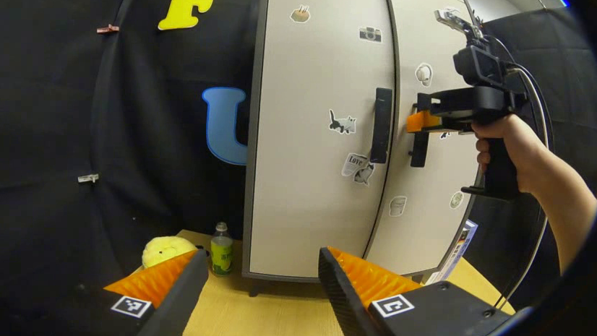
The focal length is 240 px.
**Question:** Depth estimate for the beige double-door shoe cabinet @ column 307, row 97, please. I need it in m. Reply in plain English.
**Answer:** The beige double-door shoe cabinet @ column 307, row 97 is at a depth of 0.405 metres.

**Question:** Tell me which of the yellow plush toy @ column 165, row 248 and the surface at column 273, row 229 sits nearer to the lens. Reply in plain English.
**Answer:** In the comparison between the yellow plush toy @ column 165, row 248 and the surface at column 273, row 229, the closer to the camera is the surface at column 273, row 229.

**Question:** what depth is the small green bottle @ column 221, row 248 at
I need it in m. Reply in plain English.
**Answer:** The depth of the small green bottle @ column 221, row 248 is 0.618 metres.

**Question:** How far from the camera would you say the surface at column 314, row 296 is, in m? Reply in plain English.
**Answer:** The range from the camera to the surface at column 314, row 296 is 0.599 metres.

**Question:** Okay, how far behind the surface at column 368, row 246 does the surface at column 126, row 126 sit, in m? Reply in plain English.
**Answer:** From the camera, the surface at column 126, row 126 is more distant than the surface at column 368, row 246 by 0.221 metres.

